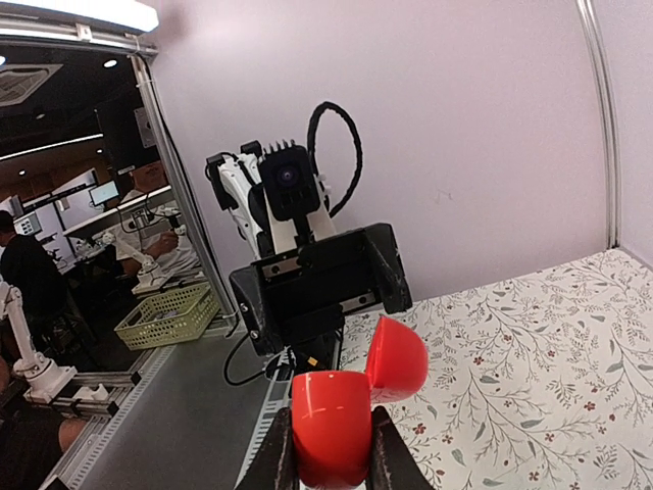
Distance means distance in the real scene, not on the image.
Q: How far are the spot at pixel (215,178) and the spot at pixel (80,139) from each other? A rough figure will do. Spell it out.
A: Four thousand nine hundred fifty-eight millimetres.
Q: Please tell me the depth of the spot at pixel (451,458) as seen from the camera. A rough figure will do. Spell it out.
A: Three hundred seventy millimetres.
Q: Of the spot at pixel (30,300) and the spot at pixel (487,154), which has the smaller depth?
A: The spot at pixel (487,154).
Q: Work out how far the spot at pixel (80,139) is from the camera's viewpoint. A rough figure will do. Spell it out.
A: Three thousand nine hundred thirty-three millimetres.
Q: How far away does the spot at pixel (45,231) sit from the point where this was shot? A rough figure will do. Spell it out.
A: Two thousand seven hundred thirteen millimetres.
